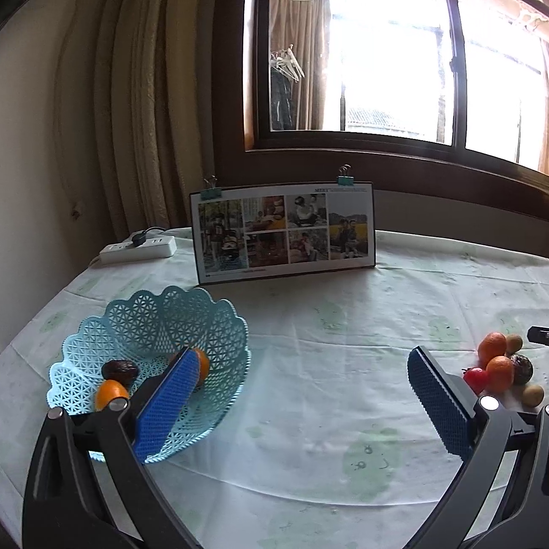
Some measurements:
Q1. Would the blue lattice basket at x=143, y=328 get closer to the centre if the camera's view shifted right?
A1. No.

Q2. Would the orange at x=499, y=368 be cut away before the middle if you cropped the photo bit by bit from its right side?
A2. Yes.

